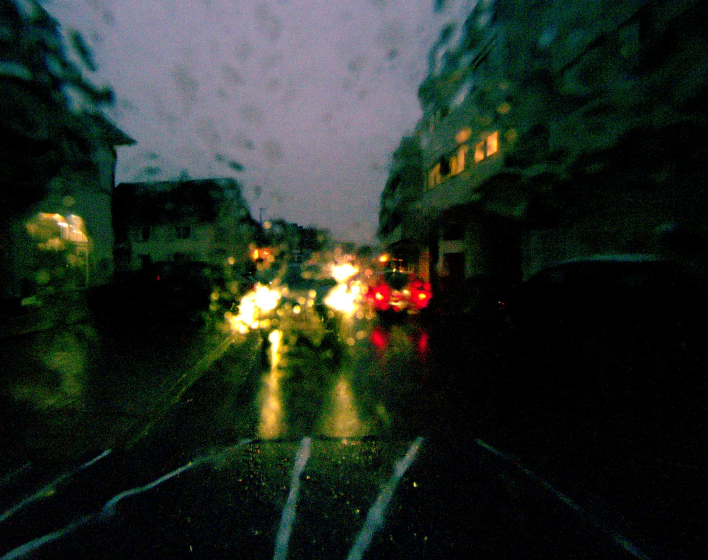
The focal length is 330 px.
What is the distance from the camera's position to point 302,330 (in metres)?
6.15

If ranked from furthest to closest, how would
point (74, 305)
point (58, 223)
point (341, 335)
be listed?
1. point (74, 305)
2. point (58, 223)
3. point (341, 335)

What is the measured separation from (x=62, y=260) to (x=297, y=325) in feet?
42.8

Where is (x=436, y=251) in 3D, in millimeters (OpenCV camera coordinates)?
(4901, -1761, 21429)

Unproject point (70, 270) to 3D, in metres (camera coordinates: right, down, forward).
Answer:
(-11.46, -0.35, 12.04)

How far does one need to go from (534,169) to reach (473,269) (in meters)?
6.04

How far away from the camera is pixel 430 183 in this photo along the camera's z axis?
61.5ft

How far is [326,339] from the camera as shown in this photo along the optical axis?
6610mm

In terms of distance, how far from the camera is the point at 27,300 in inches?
349

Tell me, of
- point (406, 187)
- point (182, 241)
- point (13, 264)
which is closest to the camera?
point (13, 264)

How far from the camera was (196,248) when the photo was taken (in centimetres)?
2734

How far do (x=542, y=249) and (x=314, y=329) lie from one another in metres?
8.80

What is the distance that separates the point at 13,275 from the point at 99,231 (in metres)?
4.57

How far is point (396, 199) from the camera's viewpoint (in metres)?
29.3

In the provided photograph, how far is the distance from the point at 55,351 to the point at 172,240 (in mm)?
24300

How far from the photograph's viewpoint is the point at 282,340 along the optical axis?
6.14m

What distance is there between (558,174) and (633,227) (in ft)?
7.71

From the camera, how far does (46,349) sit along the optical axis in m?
5.87

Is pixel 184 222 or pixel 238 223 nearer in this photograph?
pixel 184 222

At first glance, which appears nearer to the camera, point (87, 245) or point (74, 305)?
point (74, 305)

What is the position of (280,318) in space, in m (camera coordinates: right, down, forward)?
(-1.40, 0.72, 6.14)

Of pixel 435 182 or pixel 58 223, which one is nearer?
pixel 58 223

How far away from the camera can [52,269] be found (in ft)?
36.4
